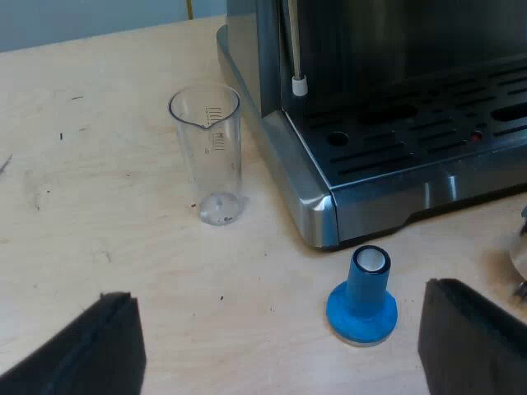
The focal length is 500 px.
Does the espresso machine or the tamper sit farther from the camera?
Answer:
the espresso machine
The tamper less wide than 2 centimetres?
Answer:
no
Using depth, how far is the tamper at column 362, row 296 from the espresso machine at column 387, row 148, in cm?
Answer:
around 13.8 centimetres
